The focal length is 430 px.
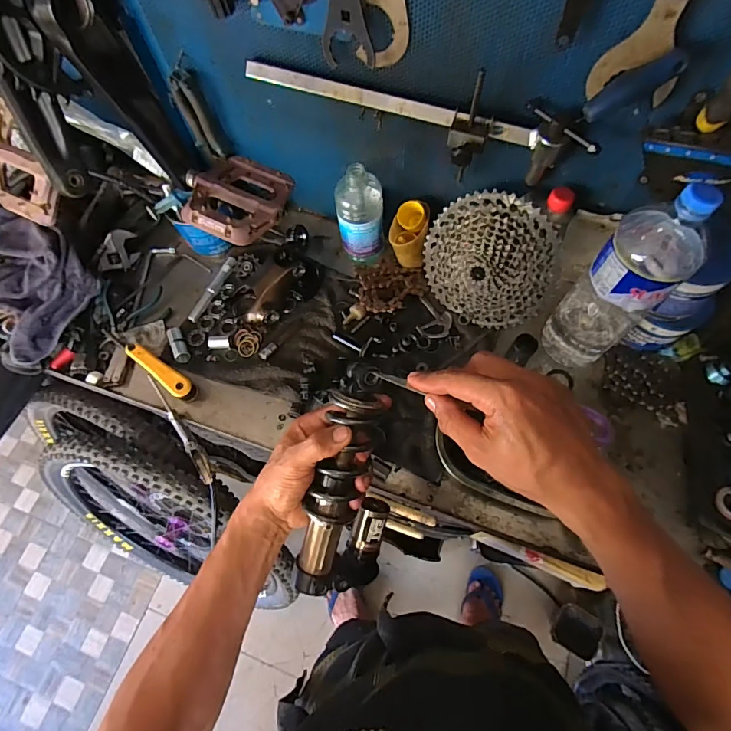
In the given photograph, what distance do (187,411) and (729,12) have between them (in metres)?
0.748

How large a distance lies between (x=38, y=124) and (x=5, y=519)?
1599 millimetres

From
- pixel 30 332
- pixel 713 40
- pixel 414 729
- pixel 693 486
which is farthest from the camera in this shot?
pixel 30 332

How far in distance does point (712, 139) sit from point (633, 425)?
36.8 cm

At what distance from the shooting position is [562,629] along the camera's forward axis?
961 mm

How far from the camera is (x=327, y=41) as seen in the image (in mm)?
487

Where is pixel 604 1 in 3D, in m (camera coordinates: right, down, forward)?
(0.218, -0.332, 0.392)

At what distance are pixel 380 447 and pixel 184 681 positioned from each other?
0.340m

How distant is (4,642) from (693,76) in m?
2.000

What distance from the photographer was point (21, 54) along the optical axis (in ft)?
1.062

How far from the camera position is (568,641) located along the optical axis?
936 mm

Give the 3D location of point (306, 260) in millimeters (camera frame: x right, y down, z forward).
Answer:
(-99, -176, 724)

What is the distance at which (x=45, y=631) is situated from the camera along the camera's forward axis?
4.270ft

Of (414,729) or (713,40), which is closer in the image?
(414,729)

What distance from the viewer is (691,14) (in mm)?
377

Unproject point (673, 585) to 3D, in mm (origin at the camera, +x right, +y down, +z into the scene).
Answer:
(204, 146, 285)

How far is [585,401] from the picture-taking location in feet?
2.090

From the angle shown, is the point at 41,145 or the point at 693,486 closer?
the point at 41,145

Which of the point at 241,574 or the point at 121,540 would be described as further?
the point at 121,540

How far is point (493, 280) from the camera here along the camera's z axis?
601 mm

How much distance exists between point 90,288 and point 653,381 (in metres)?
0.866

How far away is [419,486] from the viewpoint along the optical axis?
0.591 meters

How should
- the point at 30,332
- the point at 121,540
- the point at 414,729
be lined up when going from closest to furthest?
the point at 414,729 → the point at 30,332 → the point at 121,540
